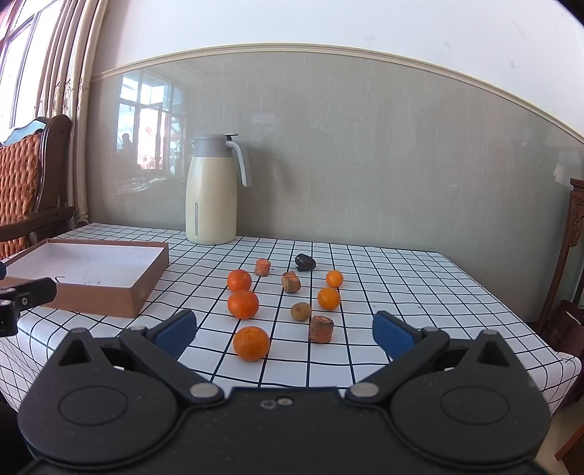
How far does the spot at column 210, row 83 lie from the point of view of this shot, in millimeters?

around 679 mm

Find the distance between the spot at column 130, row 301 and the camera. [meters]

around 0.318 m

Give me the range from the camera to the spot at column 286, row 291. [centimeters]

around 44.9 cm

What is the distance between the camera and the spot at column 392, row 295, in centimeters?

around 45.9 cm

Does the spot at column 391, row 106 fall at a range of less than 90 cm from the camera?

yes

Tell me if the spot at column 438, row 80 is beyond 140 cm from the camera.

no

